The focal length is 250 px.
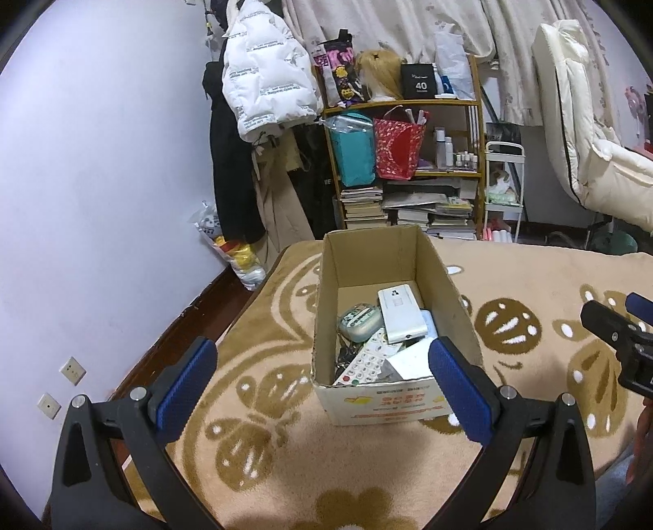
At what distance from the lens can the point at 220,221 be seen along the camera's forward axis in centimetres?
103.3

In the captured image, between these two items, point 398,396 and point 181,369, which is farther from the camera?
point 398,396

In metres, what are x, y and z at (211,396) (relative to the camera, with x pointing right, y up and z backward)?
(-0.162, -0.190, -0.306)

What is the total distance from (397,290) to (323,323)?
148 millimetres

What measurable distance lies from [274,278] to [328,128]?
729mm

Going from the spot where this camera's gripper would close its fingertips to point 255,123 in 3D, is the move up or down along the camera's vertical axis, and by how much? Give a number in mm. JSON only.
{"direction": "up", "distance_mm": 496}

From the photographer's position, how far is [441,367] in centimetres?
8.8

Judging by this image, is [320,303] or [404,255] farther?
[404,255]

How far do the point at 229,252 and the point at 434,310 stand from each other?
1.013m

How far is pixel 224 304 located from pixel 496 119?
1.773m

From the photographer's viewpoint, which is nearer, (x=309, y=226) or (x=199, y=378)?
(x=199, y=378)

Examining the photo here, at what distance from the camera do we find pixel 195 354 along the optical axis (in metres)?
0.084

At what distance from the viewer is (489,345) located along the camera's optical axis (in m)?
0.278

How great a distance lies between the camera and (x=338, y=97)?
0.902m

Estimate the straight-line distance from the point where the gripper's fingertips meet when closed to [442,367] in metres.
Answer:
0.065

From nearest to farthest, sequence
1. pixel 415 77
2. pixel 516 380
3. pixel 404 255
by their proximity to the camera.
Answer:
1. pixel 516 380
2. pixel 404 255
3. pixel 415 77

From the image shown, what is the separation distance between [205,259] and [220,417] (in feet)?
3.440

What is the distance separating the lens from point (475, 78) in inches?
26.15

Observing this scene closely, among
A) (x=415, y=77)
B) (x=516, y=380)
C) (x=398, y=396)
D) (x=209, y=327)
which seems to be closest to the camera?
(x=398, y=396)

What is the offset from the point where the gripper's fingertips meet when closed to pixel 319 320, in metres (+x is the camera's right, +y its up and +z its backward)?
(-0.002, -0.020, -0.120)

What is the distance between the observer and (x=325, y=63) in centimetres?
78.6

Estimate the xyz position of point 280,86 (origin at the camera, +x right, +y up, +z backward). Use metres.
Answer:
(-0.140, 0.609, -0.684)

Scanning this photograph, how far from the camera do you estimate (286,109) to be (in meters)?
0.695

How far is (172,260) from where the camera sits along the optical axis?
1004 mm

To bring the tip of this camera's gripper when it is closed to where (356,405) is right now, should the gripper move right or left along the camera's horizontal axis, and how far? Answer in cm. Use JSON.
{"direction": "right", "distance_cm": 3.1}

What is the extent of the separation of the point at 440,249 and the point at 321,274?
322 millimetres

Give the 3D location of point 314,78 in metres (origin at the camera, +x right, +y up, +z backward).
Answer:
(-0.034, 0.756, -0.803)
